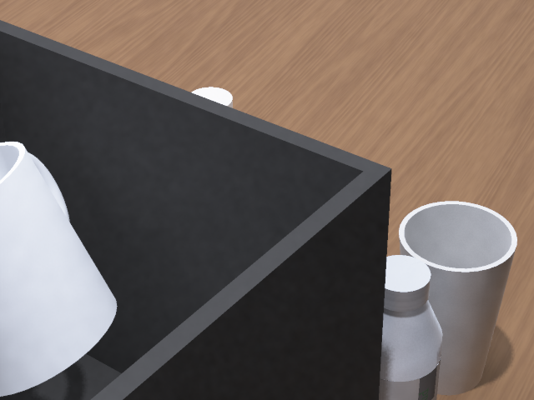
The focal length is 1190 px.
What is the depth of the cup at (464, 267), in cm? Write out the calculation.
Real size: about 9.5 cm
Opposite edges: (447, 201), (487, 354)
Apparent size = sqrt((487 - 447)^2 + (354 - 201)^2) = 158 px
Depth = focal length * real size / apparent size = 1190 * 9.5 / 158 = 71.6 cm
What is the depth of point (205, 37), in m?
1.099
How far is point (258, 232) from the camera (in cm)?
58.8
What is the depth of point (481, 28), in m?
1.106
